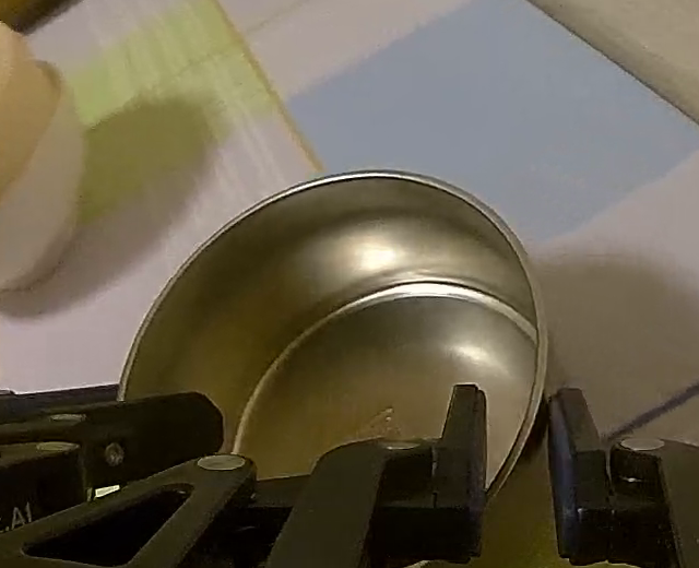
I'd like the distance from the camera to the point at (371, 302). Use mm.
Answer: 215mm.
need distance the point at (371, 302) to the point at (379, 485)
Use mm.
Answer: 124mm.
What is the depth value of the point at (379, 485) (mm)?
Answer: 92mm.
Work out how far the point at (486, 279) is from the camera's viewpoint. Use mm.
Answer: 196mm.
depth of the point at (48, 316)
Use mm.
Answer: 367mm.
